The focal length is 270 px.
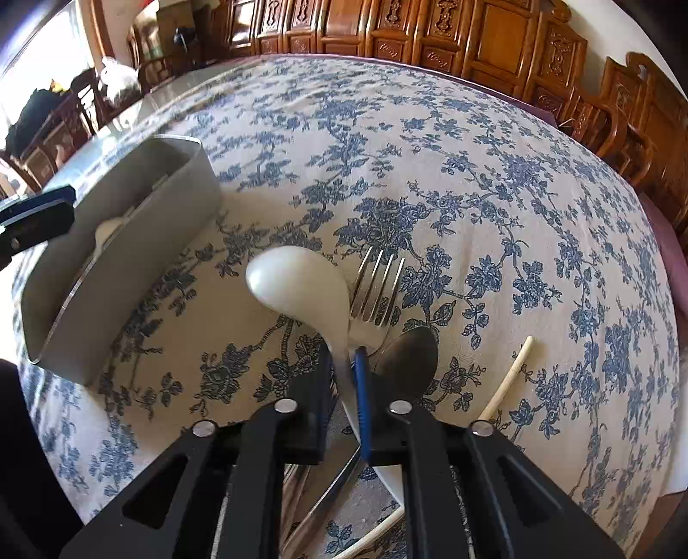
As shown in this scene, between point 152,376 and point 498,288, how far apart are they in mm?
232

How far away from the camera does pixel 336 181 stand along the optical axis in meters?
0.204

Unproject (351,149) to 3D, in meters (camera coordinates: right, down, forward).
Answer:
(0.009, -0.135, 0.228)

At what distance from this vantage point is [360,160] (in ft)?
0.716

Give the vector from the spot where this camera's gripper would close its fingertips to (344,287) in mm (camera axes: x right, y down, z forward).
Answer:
(0, -38, 14)

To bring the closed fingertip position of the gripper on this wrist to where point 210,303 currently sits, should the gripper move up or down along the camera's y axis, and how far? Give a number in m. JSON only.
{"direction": "up", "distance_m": 0.028}

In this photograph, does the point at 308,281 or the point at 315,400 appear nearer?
the point at 315,400

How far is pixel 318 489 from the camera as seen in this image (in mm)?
103

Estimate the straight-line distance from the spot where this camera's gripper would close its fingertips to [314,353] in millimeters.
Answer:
18

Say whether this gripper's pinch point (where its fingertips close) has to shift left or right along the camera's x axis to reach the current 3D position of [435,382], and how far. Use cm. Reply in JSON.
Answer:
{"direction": "right", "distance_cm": 4.9}

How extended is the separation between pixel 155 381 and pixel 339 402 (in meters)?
0.115

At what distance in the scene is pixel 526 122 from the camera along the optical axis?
30.7cm

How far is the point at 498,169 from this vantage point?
221mm

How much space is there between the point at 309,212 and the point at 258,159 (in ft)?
0.325

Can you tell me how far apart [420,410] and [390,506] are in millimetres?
71

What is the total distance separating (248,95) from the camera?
0.332 metres

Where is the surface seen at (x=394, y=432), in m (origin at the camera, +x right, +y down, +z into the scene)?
(0.016, 0.044, 0.072)

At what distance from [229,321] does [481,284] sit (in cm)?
16.0

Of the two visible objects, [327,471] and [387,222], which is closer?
[327,471]

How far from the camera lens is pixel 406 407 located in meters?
0.079

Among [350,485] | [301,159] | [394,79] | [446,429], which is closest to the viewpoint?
[446,429]

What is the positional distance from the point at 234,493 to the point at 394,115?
359 millimetres

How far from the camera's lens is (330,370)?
0.346 ft

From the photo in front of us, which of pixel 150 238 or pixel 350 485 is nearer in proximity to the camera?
pixel 350 485

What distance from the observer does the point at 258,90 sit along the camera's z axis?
0.345 meters

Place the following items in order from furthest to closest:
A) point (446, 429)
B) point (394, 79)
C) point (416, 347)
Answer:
point (394, 79) → point (416, 347) → point (446, 429)

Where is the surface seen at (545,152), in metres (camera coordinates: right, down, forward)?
(0.292, -0.197, 0.256)
